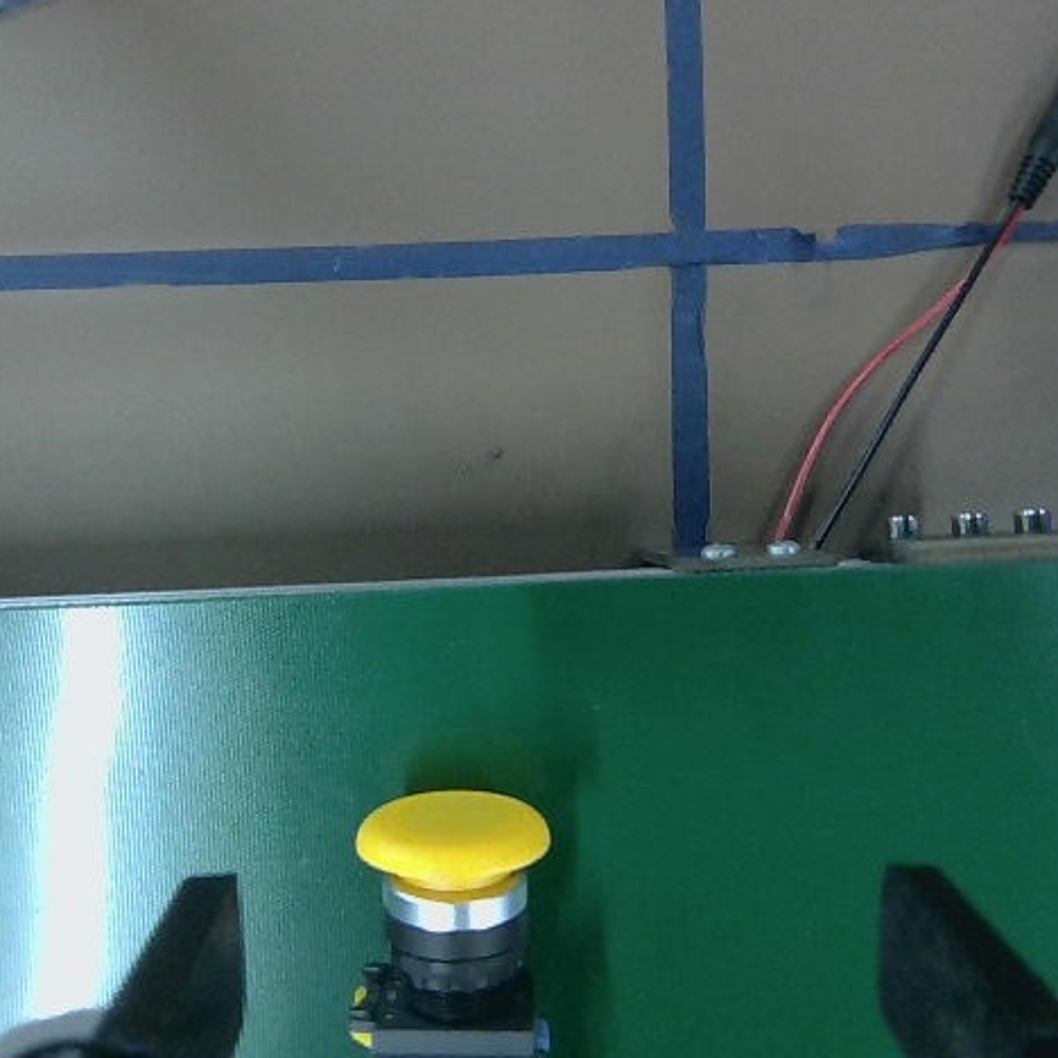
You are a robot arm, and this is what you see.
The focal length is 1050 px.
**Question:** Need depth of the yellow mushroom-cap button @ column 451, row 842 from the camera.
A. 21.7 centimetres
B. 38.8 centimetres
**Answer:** A.

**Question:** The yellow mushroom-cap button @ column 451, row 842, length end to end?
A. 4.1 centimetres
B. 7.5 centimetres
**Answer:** A.

